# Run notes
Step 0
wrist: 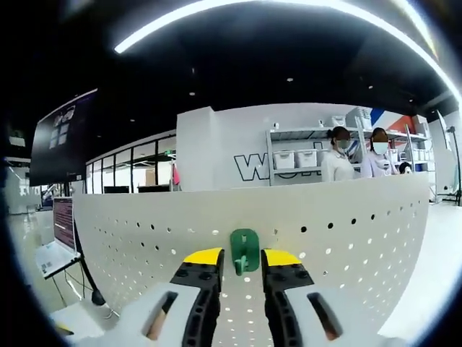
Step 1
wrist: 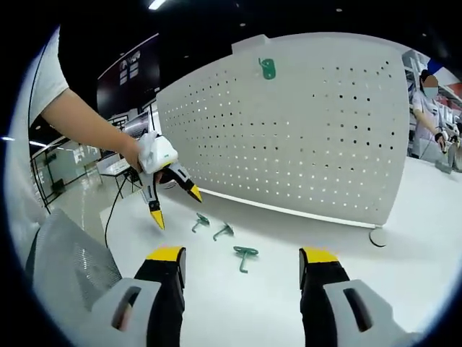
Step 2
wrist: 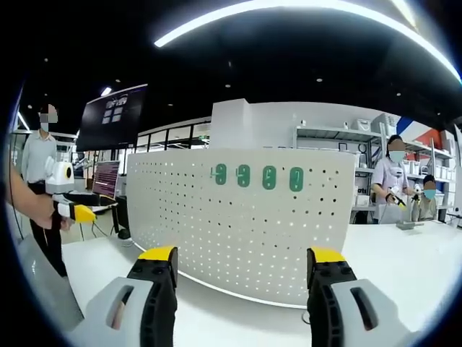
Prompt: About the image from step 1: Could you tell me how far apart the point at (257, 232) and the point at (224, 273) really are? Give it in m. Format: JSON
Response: {"estimate_m": 0.12}

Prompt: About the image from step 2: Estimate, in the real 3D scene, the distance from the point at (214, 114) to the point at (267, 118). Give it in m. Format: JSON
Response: {"estimate_m": 1.12}

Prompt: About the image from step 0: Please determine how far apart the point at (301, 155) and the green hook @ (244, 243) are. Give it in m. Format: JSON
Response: {"estimate_m": 2.09}

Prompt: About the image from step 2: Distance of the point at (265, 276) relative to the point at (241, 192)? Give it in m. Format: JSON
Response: {"estimate_m": 0.20}

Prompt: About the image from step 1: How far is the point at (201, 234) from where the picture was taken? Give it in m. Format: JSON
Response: {"estimate_m": 0.31}

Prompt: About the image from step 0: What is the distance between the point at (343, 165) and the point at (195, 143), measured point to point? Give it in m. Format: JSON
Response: {"estimate_m": 2.36}

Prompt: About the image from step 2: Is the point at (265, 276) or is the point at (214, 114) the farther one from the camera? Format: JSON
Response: {"estimate": "point at (214, 114)"}

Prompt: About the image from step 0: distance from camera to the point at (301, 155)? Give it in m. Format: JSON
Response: {"estimate_m": 1.99}

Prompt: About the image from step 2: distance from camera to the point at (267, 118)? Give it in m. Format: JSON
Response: {"estimate_m": 2.78}

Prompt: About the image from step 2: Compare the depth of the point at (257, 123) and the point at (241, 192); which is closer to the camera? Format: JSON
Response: {"estimate": "point at (241, 192)"}

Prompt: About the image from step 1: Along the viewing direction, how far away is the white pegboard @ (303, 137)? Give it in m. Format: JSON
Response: {"estimate_m": 0.26}

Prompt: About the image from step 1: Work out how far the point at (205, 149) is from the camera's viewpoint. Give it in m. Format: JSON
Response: {"estimate_m": 0.42}

